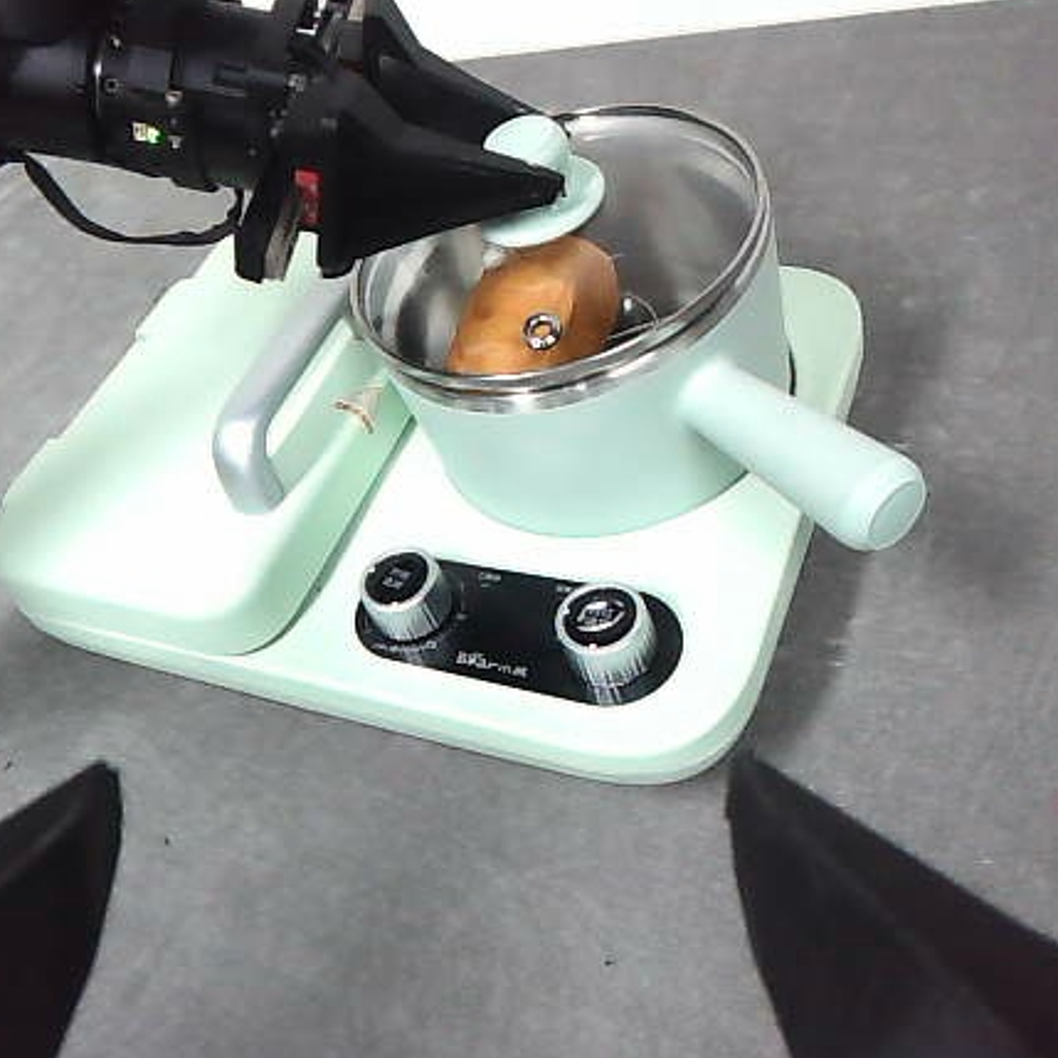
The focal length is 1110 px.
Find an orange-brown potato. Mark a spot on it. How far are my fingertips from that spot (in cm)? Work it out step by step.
Where the fingertips would meet: at (430, 796), depth ≈ 12.3 cm
Orange-brown potato: at (563, 279), depth ≈ 40.9 cm
Ahead = object depth - fingertip depth = 40.9 - 12.3 = 28.6 cm
Right of the fingertips ≈ 5.1 cm
Down from the fingertips ≈ -12.1 cm
Total distance = sqrt(ahead^2 + right^2 + down^2) = sqrt(28.6^2 + 5.1^2 + (-12.1)^2) = 31.5 cm
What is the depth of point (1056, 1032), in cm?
7.1
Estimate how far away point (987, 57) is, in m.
0.64
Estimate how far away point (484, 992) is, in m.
0.39
